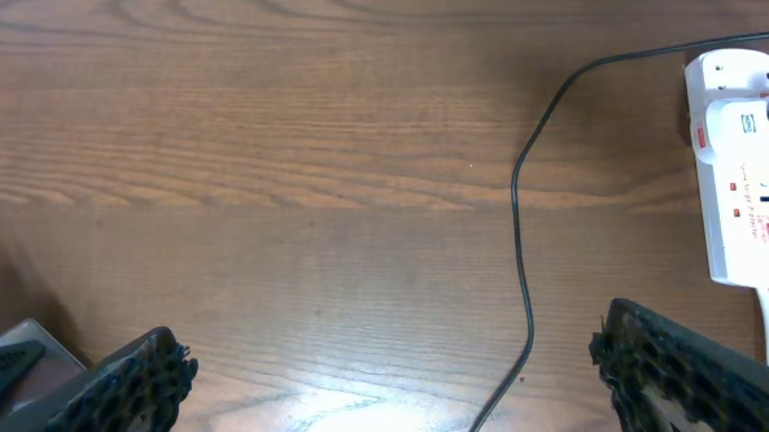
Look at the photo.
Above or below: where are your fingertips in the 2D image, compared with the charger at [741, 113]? below
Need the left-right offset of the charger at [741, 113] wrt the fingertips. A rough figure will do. right 28 cm
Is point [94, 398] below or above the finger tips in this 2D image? below
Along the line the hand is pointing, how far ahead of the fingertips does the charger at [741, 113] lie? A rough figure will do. 25 cm
